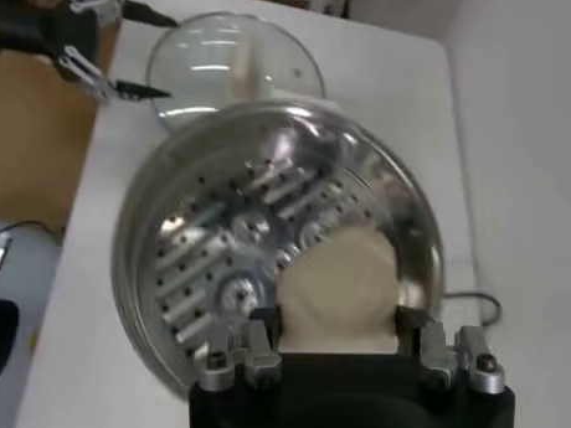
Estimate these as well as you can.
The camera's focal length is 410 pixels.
the surface at <328, 226> ↔ the surface at <30, 153> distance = 51 inches
measured depth of the surface at <328, 226> = 18 inches
farther from camera (the surface at <427, 242> vs the surface at <458, 321>) = The surface at <458, 321>
